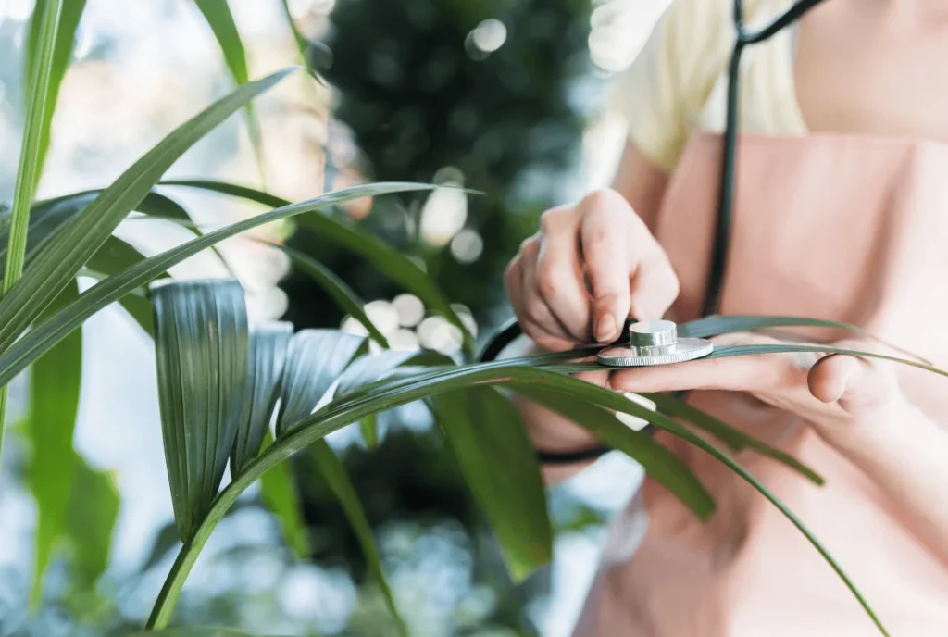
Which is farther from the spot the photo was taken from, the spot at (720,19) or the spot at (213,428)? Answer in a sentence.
The spot at (720,19) is the more distant one.
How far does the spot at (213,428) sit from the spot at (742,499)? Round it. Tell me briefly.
Close to 33 cm.
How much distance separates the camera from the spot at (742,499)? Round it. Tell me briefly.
Roughly 67 cm.
